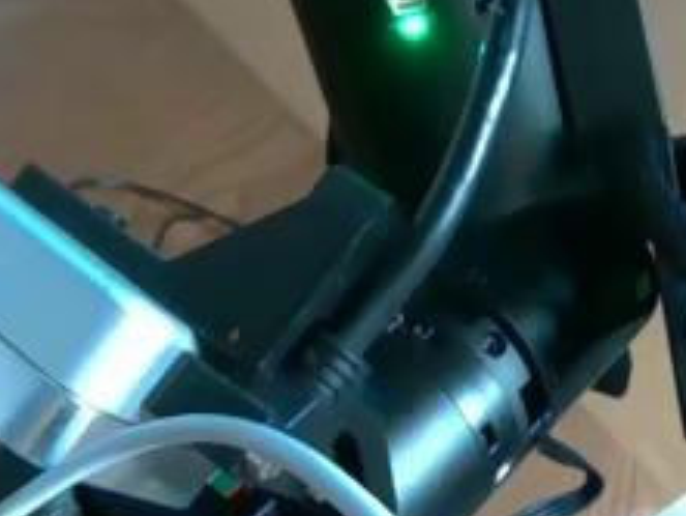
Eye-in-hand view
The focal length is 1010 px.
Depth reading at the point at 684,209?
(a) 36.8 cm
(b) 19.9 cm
(b)
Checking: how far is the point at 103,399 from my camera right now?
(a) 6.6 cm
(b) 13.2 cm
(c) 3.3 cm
(b)
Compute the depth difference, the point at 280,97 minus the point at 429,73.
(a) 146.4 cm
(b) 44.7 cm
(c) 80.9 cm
(c)
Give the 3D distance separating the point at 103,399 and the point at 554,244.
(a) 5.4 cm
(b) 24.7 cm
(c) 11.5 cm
(c)
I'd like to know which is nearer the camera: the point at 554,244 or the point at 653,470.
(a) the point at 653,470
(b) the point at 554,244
(b)
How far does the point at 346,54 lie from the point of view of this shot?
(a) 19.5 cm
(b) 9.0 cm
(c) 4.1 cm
(a)
